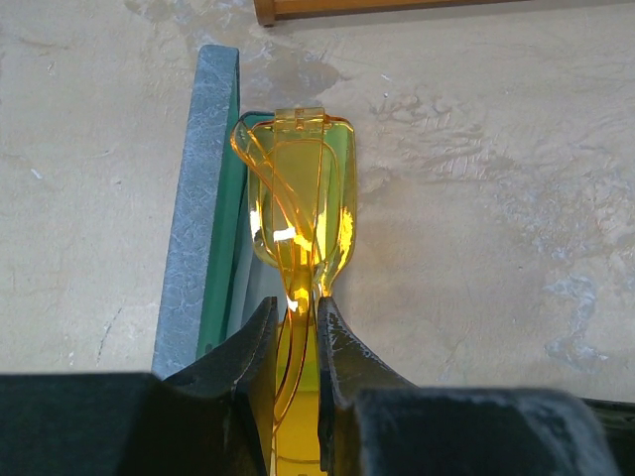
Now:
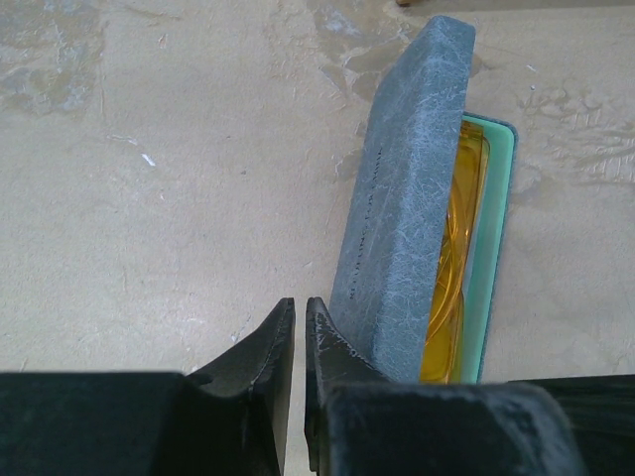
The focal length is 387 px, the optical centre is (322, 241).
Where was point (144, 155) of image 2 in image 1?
[33, 169]
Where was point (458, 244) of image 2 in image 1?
hidden
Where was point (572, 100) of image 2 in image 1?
[424, 105]
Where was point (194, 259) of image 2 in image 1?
[74, 259]
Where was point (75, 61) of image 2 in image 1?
out of view
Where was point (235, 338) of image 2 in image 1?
[108, 328]
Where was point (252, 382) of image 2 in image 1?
on the gripper
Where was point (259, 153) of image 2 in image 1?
[133, 164]
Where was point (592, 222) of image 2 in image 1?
[438, 217]
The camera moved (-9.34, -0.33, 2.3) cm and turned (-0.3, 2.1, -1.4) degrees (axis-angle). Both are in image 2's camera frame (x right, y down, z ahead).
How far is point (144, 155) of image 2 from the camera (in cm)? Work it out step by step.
In image 1: (33, 169)
Lens distortion: small
With the camera's turn undone = (33, 169) rotated by (0.3, -2.1, 1.4) degrees = (12, 157)
Parallax in x = 12 - 144 = -132 px
Pixels from centre = 12 - 322 = -310 px
Depth = (focal length · move right - pixels from centre · move ahead) / parallax = (387 · (-9.34) - (-310) · 2.3) / (-132) = (-3614.58 - (-713)) / (-132) = -2901.58 / (-132) = 22.0 cm
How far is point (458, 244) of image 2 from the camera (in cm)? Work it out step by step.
In image 1: hidden, so can't triangulate
Depth by eye ≈ 20.9 cm
